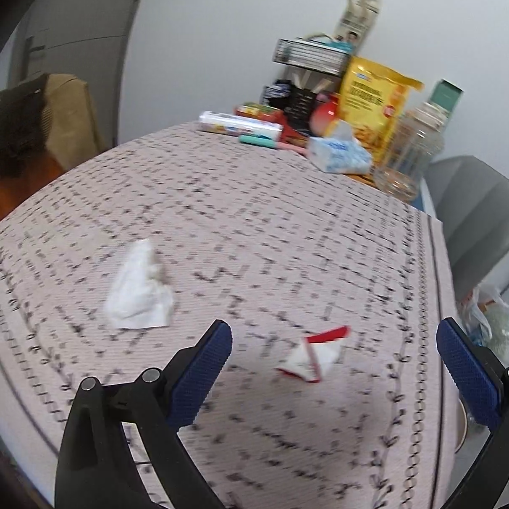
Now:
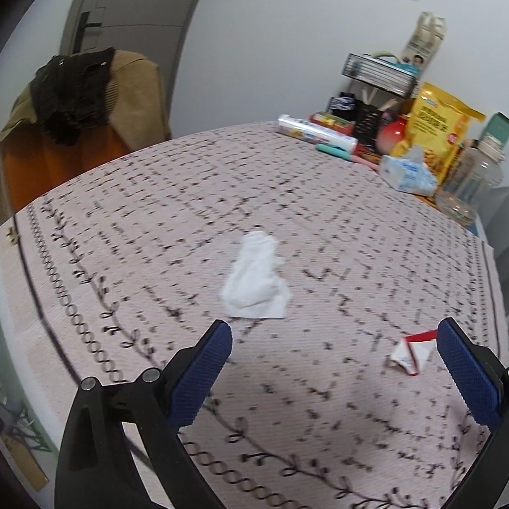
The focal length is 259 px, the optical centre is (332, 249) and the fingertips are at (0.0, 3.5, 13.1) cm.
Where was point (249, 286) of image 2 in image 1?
[128, 297]
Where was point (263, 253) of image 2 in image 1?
[139, 262]
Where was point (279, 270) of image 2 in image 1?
[166, 277]
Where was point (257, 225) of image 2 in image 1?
[156, 232]
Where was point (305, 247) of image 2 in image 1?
[201, 247]
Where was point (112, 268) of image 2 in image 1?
[34, 293]
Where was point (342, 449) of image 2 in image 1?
[226, 463]
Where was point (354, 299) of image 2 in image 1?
[248, 298]
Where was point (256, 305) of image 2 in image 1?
[137, 315]
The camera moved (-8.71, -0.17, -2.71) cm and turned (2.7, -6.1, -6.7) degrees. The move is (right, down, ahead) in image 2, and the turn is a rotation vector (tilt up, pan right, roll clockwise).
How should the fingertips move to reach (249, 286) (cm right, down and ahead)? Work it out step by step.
Same point in image 1: (128, 297)
Lens distortion: too large to triangulate
Depth ≈ 20.3 cm
Right of the camera ≈ -6.8 cm
Down from the camera ≈ 3.0 cm
From the fingertips = (right, down, depth) − fingertips = (-6.8, 3.0, 20.3) − (0.0, 3.5, 13.1) = (-6.8, -0.5, 7.2) cm
Would the fingertips close on that exact spot? no
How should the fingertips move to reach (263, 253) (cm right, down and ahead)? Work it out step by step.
Same point in image 1: (139, 262)
Lens distortion: too large to triangulate
Depth ≈ 21.8 cm
Right of the camera = (x − centre x) × depth ÷ focal length = (263 − 332) × 21.8 ÷ 259 = -5.8 cm
Down from the camera = (y − centre y) × depth ÷ focal length = (253 − 249) × 21.8 ÷ 259 = 0.3 cm
From the fingertips = (right, down, depth) − fingertips = (-5.8, 0.3, 21.8) − (0.0, 3.5, 13.1) = (-5.8, -3.2, 8.7) cm
Would the fingertips close on that exact spot? no
